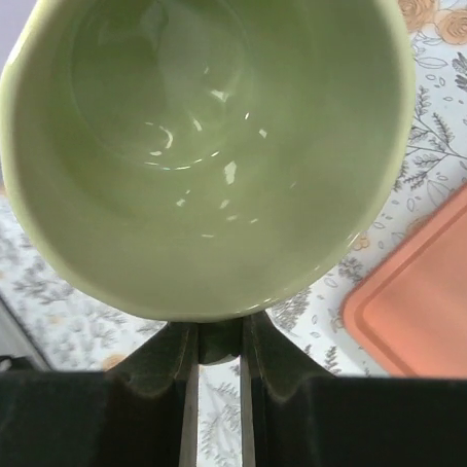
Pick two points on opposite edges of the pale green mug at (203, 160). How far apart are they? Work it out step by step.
Real span ≈ 8.8 cm
Endpoints: (2, 160), (400, 160)
Span in pixels = 400 - 2 = 398 px
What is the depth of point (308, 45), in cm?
11.9
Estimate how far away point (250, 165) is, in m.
0.143
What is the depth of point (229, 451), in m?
0.344
